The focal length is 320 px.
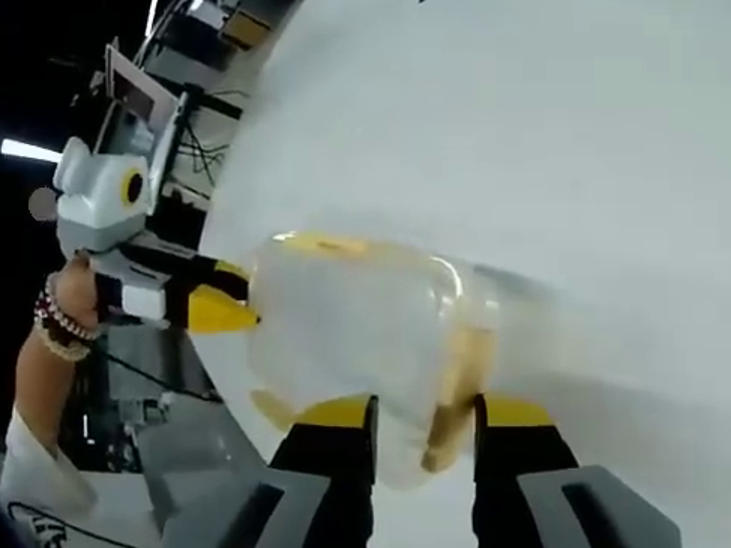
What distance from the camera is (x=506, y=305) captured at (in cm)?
16.8

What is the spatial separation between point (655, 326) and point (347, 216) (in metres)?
0.248

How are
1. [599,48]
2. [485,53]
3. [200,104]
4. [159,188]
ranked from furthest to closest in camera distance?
1. [200,104]
2. [159,188]
3. [485,53]
4. [599,48]

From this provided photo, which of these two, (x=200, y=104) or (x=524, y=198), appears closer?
(x=524, y=198)

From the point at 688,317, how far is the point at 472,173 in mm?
162

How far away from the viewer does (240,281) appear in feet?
0.820

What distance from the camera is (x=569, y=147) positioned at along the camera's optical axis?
14.8cm

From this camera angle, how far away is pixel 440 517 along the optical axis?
0.173 m

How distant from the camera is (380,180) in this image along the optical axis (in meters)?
0.257

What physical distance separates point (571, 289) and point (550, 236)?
0.032m

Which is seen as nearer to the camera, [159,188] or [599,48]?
[599,48]

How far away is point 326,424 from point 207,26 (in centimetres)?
626.2

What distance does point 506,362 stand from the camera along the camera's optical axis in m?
0.163

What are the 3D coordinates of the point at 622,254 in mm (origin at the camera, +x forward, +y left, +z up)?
(123, -130, 8)

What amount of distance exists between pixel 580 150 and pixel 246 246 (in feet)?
1.373

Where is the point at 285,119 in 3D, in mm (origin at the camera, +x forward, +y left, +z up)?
(431, 128, 229)

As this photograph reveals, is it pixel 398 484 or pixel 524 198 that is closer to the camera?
pixel 524 198

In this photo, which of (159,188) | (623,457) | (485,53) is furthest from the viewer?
(159,188)

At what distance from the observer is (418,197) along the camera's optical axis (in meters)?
0.226

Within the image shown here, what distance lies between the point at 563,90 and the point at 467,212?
109 mm

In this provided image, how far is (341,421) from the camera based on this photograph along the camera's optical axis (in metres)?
0.093

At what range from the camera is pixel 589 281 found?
0.136m

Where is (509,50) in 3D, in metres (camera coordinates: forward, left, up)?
(0.182, -0.105, 0.174)
